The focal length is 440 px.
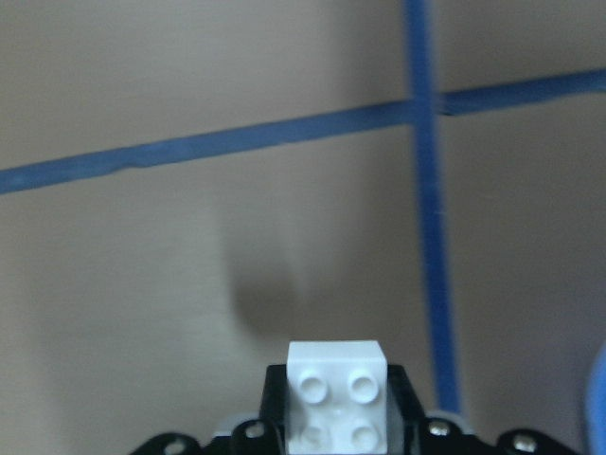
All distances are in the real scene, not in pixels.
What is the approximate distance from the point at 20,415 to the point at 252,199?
0.142 metres

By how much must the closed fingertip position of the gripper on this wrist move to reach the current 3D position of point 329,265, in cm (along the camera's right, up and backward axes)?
(-0.2, 4.2, -2.8)

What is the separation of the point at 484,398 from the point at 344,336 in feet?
0.214

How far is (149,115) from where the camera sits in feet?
0.609

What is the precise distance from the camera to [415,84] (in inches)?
7.19

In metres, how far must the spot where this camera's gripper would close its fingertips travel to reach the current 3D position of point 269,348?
0.042

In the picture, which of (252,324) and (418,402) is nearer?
(418,402)

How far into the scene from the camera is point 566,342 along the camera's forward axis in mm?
184

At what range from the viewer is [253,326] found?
0.624 feet

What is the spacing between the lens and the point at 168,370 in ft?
0.630

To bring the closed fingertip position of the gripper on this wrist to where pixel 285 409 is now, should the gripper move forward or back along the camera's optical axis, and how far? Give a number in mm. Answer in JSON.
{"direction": "back", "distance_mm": 34}

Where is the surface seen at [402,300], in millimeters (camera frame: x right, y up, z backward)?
(42, -31, -188)

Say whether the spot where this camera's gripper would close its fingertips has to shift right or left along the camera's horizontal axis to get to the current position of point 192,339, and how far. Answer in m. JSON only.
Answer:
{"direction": "left", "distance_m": 0.061}

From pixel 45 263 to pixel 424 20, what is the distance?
19.1cm

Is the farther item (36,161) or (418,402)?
(36,161)

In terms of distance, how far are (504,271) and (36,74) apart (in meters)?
0.215

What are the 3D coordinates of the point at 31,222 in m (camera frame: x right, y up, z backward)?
(-0.119, 0.003, -0.190)

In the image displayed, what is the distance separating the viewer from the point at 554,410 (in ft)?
0.609

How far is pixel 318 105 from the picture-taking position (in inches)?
7.24

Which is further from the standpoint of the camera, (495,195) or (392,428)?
(495,195)

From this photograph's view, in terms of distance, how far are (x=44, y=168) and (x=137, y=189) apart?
0.041 m

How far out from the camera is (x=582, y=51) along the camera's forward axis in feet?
0.591

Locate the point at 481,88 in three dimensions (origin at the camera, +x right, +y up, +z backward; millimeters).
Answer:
(73, 58, -183)

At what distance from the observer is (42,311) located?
0.192 meters
